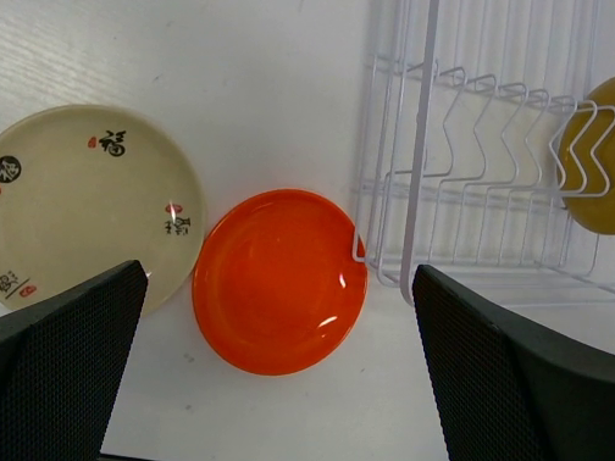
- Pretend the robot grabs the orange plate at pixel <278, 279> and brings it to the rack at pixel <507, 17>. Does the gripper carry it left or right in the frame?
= right
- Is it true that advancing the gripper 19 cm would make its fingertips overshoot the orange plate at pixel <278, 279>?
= yes
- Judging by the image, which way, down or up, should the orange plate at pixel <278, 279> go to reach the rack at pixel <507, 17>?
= up
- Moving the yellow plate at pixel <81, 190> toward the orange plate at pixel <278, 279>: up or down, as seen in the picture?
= down
